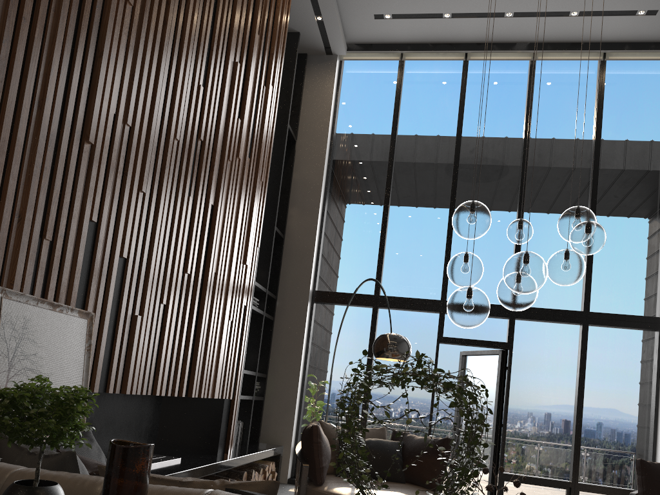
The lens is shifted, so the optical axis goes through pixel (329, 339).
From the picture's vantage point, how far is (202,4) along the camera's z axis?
4239mm

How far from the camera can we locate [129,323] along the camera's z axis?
11.9 feet

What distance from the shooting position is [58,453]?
1957mm

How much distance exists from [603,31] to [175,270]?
6211 millimetres

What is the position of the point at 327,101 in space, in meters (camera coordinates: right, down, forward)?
(-0.04, -3.21, 7.62)

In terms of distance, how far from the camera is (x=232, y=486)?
1.91m

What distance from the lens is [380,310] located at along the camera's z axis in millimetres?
7413

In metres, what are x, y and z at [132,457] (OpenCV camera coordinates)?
(-0.49, 0.29, 1.39)

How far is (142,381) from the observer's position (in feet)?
12.6

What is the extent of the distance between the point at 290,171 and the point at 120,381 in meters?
4.76

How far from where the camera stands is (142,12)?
3.45 meters

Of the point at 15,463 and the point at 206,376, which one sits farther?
the point at 206,376

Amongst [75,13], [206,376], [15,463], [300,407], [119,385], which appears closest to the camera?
[15,463]

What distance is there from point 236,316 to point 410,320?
266 cm

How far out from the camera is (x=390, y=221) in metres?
7.53

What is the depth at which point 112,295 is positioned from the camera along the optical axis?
11.1ft

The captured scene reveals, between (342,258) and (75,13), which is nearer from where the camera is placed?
(75,13)

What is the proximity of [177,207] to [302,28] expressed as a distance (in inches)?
172

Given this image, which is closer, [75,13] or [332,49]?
[75,13]

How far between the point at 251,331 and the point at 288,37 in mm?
3856

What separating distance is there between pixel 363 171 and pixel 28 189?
221 inches

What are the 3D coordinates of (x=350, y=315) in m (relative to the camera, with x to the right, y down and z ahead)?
(0.28, -0.32, 7.48)

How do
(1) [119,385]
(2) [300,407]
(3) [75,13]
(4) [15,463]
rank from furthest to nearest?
1. (2) [300,407]
2. (1) [119,385]
3. (3) [75,13]
4. (4) [15,463]
